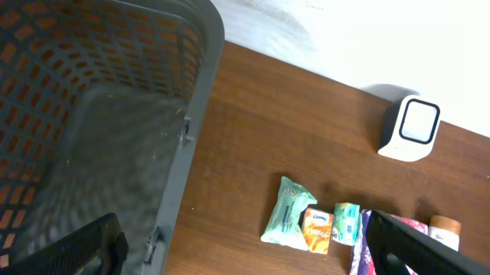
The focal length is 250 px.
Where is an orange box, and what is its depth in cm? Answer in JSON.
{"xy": [317, 220], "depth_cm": 47.7}
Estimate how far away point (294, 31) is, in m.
0.505
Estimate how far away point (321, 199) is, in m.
0.514
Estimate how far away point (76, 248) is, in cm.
7.1
